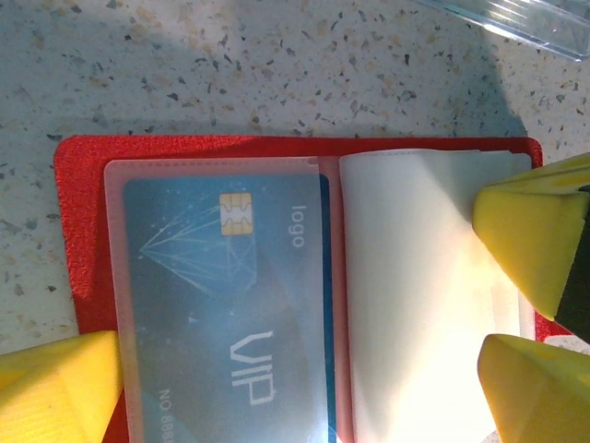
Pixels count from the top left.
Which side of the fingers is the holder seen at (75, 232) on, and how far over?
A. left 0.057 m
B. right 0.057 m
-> A. left 0.057 m
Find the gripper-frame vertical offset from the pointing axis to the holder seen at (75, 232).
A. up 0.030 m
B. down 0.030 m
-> A. up 0.030 m
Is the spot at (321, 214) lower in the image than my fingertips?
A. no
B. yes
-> A. no
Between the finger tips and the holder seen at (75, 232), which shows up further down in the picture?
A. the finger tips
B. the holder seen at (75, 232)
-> A. the finger tips
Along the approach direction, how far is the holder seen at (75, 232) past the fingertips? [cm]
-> 1.0 cm
